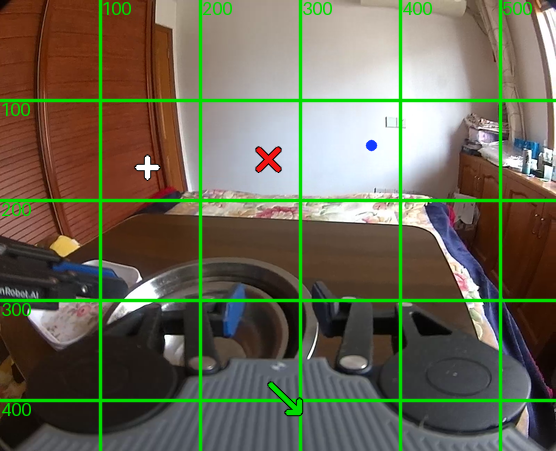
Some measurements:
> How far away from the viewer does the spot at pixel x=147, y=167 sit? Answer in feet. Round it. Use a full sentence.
The spot at pixel x=147, y=167 appears at a camera distance of 4 ft.
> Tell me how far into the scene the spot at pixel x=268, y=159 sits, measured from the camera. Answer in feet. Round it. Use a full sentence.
The estimated depth of the spot at pixel x=268, y=159 from the camera is 7 ft.
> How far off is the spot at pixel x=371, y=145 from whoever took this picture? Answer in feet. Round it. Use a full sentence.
In this image, the depth of the spot at pixel x=371, y=145 is roughly 6 ft.
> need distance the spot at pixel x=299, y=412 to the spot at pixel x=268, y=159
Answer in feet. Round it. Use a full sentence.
The spot at pixel x=299, y=412 and the spot at pixel x=268, y=159 are 7 ft apart.
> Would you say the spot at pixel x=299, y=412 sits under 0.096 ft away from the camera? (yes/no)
No
